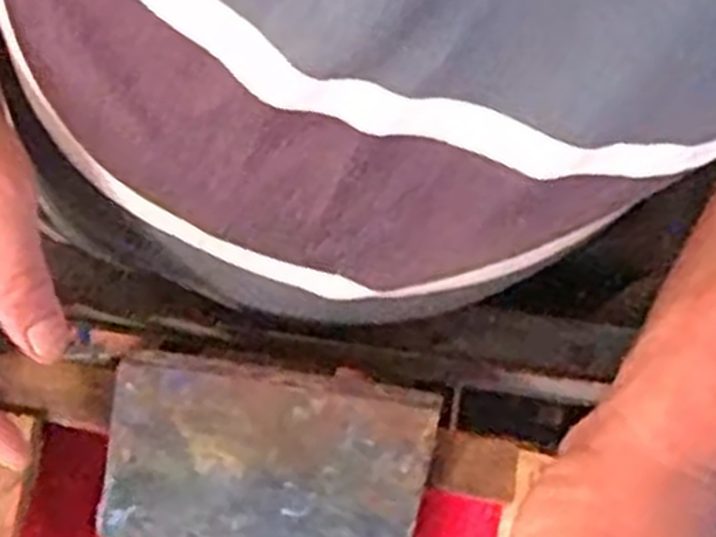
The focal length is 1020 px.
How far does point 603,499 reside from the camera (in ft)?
1.27

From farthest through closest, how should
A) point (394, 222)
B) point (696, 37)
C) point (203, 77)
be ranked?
1. point (394, 222)
2. point (203, 77)
3. point (696, 37)

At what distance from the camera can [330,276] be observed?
395 millimetres

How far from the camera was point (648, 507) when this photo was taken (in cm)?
38.5

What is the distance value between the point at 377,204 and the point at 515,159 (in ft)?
0.16

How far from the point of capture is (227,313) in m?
0.45

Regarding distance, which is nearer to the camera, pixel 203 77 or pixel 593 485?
pixel 203 77

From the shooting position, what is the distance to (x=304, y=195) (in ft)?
1.17

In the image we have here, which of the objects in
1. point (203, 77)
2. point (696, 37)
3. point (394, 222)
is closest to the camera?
point (696, 37)

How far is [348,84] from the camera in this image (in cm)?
31.5

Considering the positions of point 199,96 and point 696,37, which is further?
point 199,96

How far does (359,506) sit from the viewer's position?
0.41 meters

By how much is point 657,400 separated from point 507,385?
79mm

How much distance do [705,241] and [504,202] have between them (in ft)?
0.39

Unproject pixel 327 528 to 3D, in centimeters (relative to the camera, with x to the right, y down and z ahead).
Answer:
(-1.3, 10.4, 41.8)

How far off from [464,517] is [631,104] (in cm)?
20.8

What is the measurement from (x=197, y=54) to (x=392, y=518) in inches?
7.91

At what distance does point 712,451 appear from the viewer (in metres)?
0.39

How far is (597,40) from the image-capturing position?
0.988ft

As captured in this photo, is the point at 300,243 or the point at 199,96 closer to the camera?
the point at 199,96

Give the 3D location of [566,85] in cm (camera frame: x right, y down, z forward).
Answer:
(6.1, -5.5, 31.6)

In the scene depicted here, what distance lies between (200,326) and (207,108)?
133 millimetres

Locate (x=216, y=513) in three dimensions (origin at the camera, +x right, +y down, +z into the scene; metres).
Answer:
(-0.058, 0.098, 0.413)
